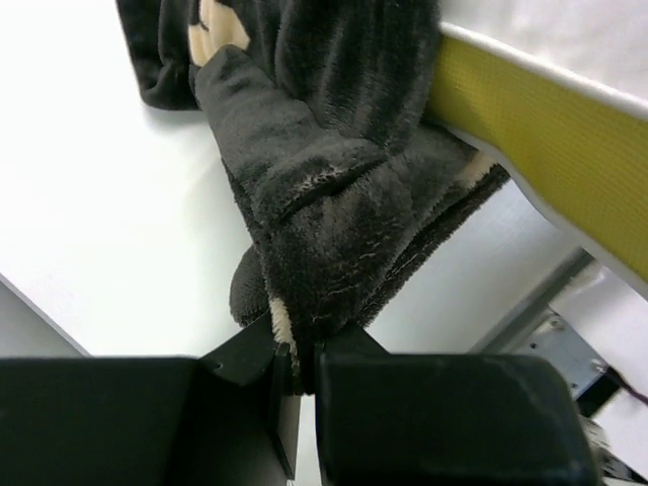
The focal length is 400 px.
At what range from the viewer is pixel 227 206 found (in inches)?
15.76

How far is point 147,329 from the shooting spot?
1.385ft

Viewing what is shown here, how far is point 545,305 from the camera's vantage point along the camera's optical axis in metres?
0.38

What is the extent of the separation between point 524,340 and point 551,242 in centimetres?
10.0

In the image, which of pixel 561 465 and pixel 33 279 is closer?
pixel 561 465

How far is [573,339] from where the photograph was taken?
0.38 m

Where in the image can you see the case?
[334, 182]

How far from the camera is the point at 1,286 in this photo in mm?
436

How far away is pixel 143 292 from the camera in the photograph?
1.369ft

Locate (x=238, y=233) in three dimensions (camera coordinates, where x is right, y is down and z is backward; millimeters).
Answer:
(-88, -14, -403)

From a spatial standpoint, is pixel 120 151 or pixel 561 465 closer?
pixel 561 465

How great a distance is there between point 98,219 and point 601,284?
51.3 cm

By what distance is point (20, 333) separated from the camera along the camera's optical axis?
1.440 ft

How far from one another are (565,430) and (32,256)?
52.2 centimetres

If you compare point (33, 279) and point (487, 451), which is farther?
point (33, 279)

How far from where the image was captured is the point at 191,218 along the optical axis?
405 millimetres

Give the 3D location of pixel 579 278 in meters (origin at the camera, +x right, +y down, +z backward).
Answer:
(0.248, 0.031, -0.374)

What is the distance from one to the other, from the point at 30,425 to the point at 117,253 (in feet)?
1.42
